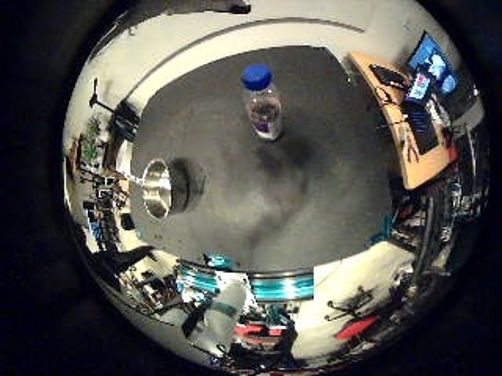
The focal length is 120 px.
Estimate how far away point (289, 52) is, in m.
0.428
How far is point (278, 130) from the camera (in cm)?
29.8
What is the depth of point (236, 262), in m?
0.283
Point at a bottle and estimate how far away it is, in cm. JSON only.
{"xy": [262, 102], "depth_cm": 19.4}
